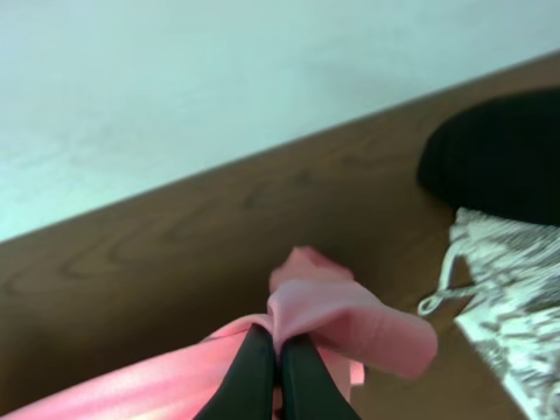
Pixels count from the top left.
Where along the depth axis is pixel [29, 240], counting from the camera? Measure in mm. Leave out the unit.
689
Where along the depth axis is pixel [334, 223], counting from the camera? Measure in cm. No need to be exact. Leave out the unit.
53
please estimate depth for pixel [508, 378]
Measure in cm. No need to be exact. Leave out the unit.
39
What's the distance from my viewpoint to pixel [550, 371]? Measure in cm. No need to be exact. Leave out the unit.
37
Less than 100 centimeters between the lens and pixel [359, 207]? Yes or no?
yes
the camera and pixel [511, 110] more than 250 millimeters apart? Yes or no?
yes
